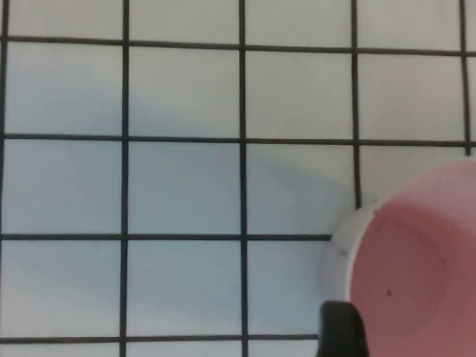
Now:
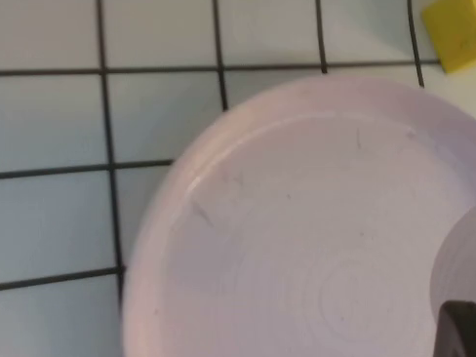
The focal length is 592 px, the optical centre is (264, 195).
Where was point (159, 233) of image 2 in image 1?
out of view
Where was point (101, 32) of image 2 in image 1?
out of view
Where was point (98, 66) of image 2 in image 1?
out of view
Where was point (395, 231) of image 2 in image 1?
out of view
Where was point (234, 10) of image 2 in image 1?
out of view
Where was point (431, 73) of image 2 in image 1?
out of view
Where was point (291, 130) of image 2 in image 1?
out of view
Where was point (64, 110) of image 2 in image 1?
out of view
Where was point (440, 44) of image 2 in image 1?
out of view
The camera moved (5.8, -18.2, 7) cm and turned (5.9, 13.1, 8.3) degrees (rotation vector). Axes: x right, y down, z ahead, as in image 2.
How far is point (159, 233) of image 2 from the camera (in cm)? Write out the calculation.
Same point in image 1: out of view, so can't triangulate
Depth by eye ≈ 25.0 cm
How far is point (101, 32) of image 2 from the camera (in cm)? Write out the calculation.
Same point in image 1: out of view, so can't triangulate
Depth by eye ≈ 27.8 cm
